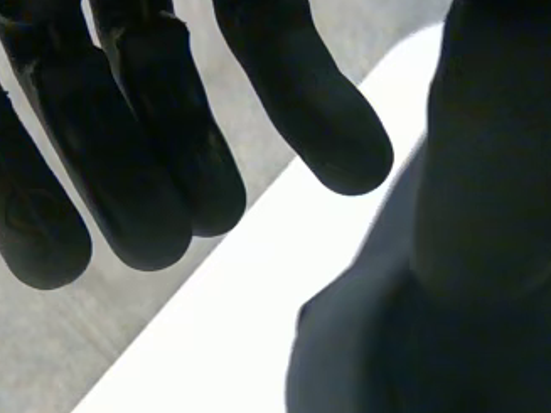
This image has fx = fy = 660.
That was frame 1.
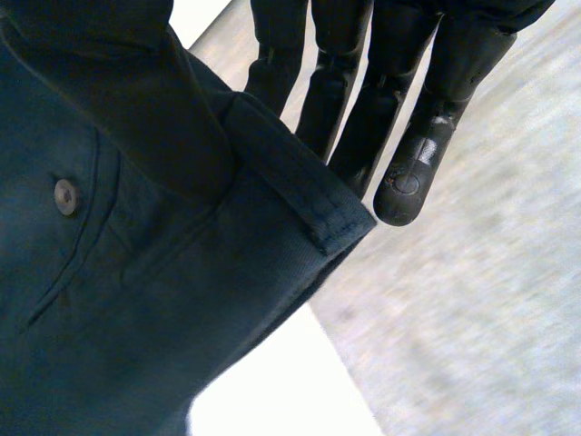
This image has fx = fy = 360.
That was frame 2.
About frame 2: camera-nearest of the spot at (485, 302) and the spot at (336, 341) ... The spot at (485, 302).
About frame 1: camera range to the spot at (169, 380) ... 66 cm.
